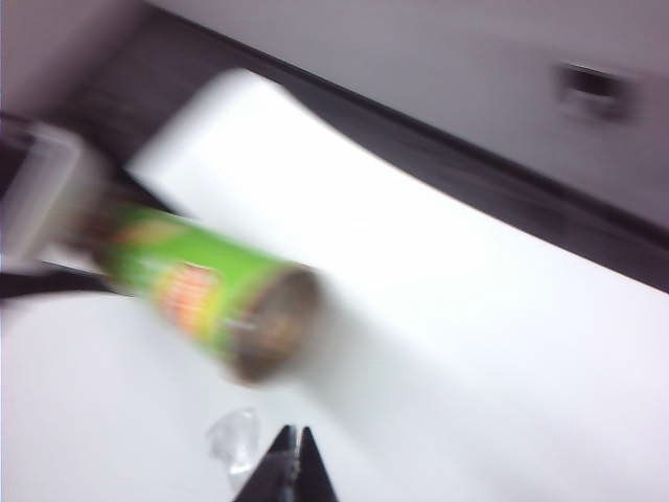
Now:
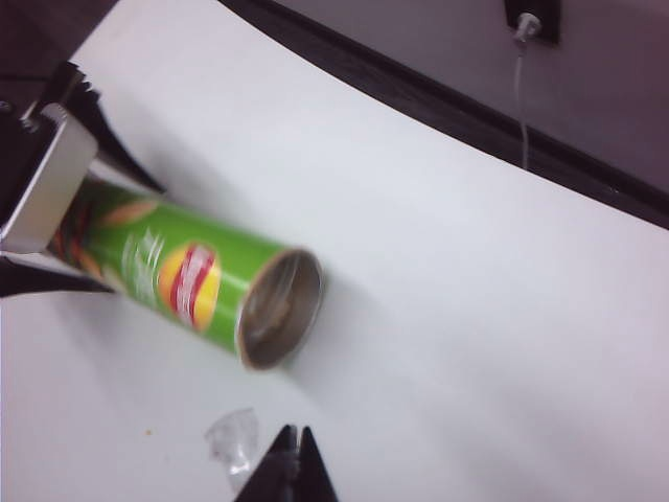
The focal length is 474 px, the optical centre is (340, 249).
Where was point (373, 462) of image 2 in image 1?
out of view
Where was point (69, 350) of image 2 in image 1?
[147, 410]
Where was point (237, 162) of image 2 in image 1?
[300, 240]
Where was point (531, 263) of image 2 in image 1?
[576, 339]
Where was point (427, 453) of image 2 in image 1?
out of view
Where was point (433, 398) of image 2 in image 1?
[479, 475]
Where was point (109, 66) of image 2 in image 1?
[196, 158]
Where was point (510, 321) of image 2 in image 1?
[556, 398]
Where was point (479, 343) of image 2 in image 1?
[525, 419]
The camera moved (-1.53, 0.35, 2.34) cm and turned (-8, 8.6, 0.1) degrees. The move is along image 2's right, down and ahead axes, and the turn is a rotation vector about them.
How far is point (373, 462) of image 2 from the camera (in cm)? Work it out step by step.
Same point in image 1: out of view, so can't triangulate
Depth ~ 25.3 cm
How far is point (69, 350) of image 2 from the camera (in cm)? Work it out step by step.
Same point in image 1: (147, 410)
Lens distortion: small
With the camera's turn undone = (147, 410) rotated by (8, -8.6, -0.1) degrees = (68, 349)
Disparity in x = 68 - 69 = -1 px, too small to triangulate
Depth ~ 35.8 cm
